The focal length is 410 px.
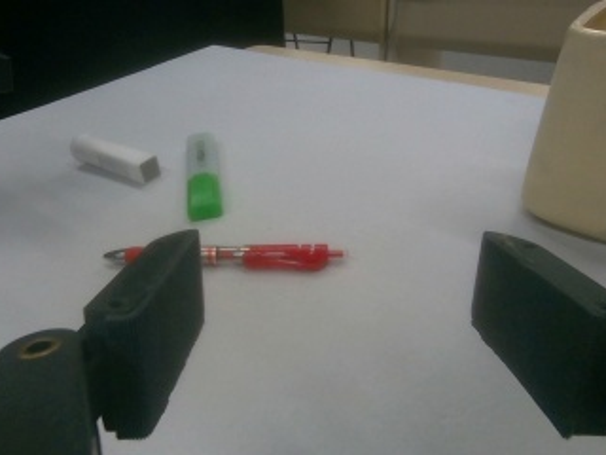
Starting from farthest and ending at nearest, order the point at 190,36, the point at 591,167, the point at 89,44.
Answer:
the point at 190,36, the point at 89,44, the point at 591,167

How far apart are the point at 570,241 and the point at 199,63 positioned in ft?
1.70

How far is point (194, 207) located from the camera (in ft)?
0.92

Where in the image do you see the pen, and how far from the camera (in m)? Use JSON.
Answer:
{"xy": [273, 254], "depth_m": 0.239}

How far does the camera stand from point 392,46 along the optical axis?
67.61 inches

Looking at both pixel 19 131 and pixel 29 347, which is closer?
pixel 29 347

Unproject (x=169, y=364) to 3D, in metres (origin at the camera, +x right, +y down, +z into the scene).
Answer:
(-0.026, 0.027, 0.079)

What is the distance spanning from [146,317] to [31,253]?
0.843 feet

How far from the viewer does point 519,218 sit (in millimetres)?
262

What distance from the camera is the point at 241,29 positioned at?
1.25m

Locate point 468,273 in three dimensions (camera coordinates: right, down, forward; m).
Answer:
(0.092, 0.026, 0.228)

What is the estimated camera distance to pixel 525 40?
1.48m

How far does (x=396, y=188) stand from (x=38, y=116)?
420 millimetres

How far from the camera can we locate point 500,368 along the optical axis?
7.17 inches

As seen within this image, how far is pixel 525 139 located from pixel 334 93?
0.664 feet

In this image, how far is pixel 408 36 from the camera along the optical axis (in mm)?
1674

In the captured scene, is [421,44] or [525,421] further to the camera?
[421,44]

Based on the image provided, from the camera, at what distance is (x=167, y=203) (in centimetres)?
30.8
